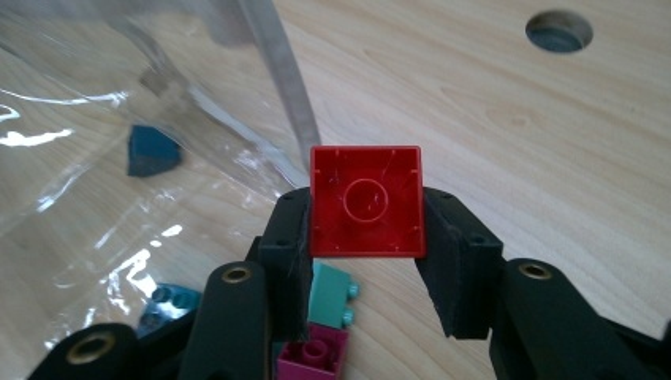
Estimate how far from the lens the red brick near 364,203 is. [millimetres]
Answer:
101
Estimate how far from the lens the spot at pixel 504,40 is. [millimetres]
Answer:
280
Estimate how far from the lens the spot at pixel 437,89 is. [millimetres]
Answer:
269
Estimate how far from the lens the spot at pixel 603,51 is. [millimetres]
Answer:
263
Estimate how far from the lens the spot at pixel 572,279 is. [millimetres]
Answer:
200
Estimate how far from the lens the spot at pixel 168,339 is. [millimetres]
Answer:
63
distance camera the spot at pixel 109,209
[millimetres]
Answer:
263
